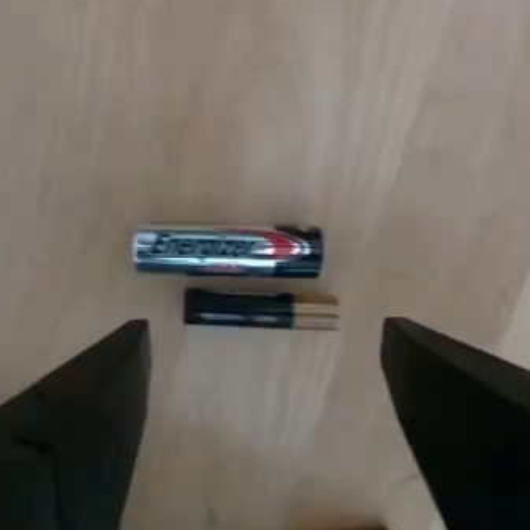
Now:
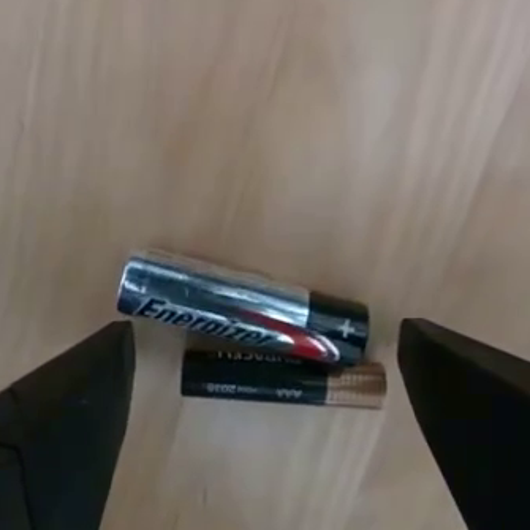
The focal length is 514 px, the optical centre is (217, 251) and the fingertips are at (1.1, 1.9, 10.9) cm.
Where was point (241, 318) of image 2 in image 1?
[226, 255]
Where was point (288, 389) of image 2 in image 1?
[264, 316]
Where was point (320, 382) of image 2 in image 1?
[288, 308]
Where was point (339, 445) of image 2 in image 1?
[305, 363]
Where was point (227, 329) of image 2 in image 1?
[216, 267]
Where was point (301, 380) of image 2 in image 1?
[274, 308]
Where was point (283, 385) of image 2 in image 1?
[261, 312]
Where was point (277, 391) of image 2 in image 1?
[256, 318]
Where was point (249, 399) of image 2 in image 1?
[235, 325]
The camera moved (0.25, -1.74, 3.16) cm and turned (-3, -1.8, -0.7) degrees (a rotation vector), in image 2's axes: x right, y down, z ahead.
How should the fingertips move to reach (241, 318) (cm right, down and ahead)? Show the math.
In image 1: (226, 255)
Lens distortion: small
With the camera's turn undone = (226, 255) rotated by (3, 1.8, 0.7) degrees = (242, 228)
Parallax in y = 228 - 318 = -90 px
Pixels from centre = 228 - 251 = -23 px
Depth = (focal length * move down - pixels from centre * move ahead) / parallax = (514 * (-1.74) - (-23) * 3.16) / (-90) = (-894.36 - (-72.68)) / (-90) = -821.68 / (-90) = 9.1 cm
Right of the camera = (x - centre x) * depth / focal length = (241 - 217) * 9.1 / 514 = 0.4 cm
Down from the camera = (y - centre y) * depth / focal length = (318 - 251) * 9.1 / 514 = 1.2 cm
From the fingertips = (right, down, depth) - fingertips = (0.4, 1.2, 9.1) - (1.1, 1.9, 10.9) = (-0.7, -0.7, -1.8) cm
Between the fingers? maybe
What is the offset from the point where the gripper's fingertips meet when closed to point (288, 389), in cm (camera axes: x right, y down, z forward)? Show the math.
In image 1: (264, 316)
Lens distortion: small
With the camera's turn undone = (264, 316) rotated by (3, 1.8, 0.7) degrees = (279, 290)
Parallax in y = 290 - 389 = -99 px
Pixels from centre = 290 - 251 = 39 px
Depth = (focal length * move down - pixels from centre * move ahead) / parallax = (514 * (-1.74) - 39 * 3.16) / (-99) = (-894.36 - 123.24) / (-99) = -1017.6 / (-99) = 10.3 cm
Right of the camera = (x - centre x) * depth / focal length = (288 - 217) * 10.3 / 514 = 1.4 cm
Down from the camera = (y - centre y) * depth / focal length = (389 - 251) * 10.3 / 514 = 2.8 cm
From the fingertips = (right, down, depth) - fingertips = (1.4, 2.8, 10.3) - (1.1, 1.9, 10.9) = (0.3, 0.9, -0.6) cm
Between the fingers? yes
